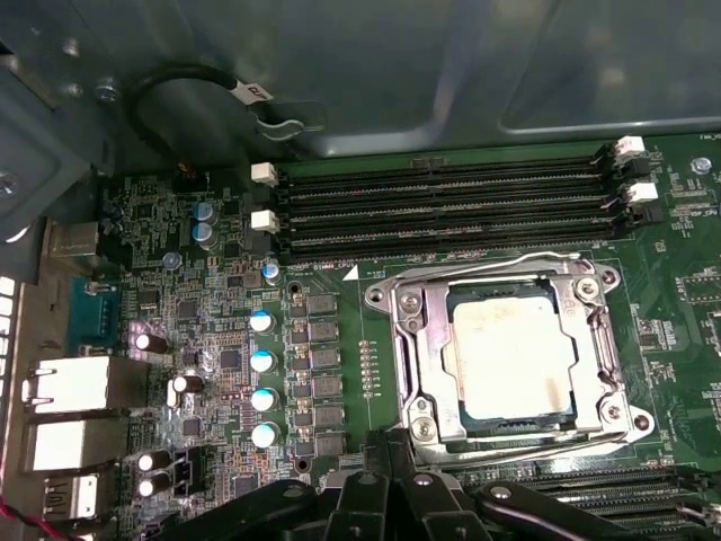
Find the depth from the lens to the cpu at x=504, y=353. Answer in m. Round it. ~0.17 m
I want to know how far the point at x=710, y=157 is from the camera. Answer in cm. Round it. ~20 cm
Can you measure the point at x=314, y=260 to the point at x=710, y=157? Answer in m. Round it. ~0.18 m
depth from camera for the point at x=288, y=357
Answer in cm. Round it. ~17 cm
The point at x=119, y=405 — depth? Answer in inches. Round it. ~6 in
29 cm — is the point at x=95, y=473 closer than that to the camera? yes
